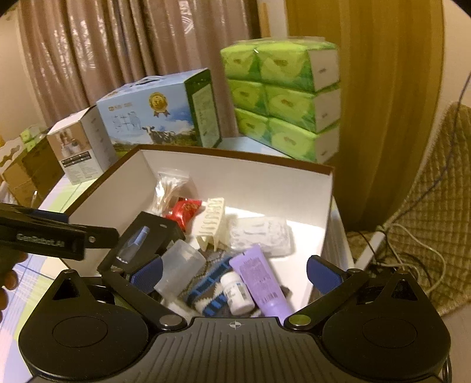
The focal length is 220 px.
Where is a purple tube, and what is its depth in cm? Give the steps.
Position in the image: (260, 280)
Endpoints: (250, 295), (276, 278)
Apparent span = √((276 - 250)² + (295 - 278)²) = 31 px
True span ≈ 3.6 cm
Depth = focal length · true span / apparent span = 220 · 3.6 / 31 = 25.5 cm
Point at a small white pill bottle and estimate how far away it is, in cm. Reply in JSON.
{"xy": [237, 292], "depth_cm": 23.2}
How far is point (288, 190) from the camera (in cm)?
30.4
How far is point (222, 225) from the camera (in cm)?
31.7
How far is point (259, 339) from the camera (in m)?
0.050
